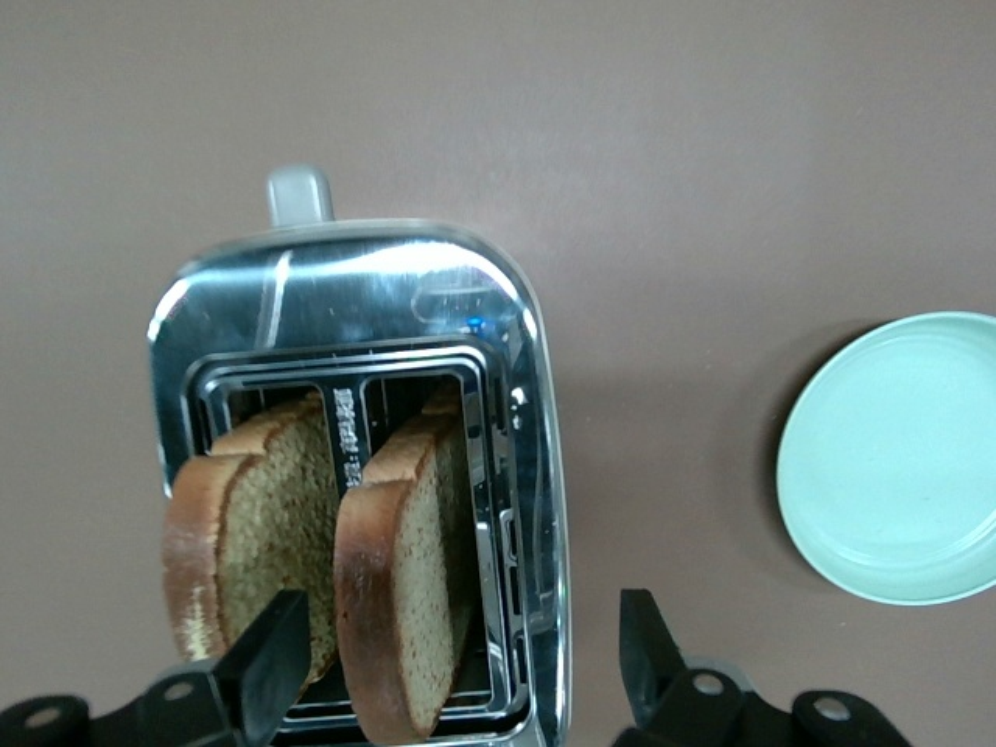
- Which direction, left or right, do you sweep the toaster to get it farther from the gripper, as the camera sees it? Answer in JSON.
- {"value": "left"}
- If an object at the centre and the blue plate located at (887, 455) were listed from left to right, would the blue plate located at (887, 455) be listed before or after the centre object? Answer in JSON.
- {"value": "after"}
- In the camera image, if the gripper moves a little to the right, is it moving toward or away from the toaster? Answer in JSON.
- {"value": "away from"}
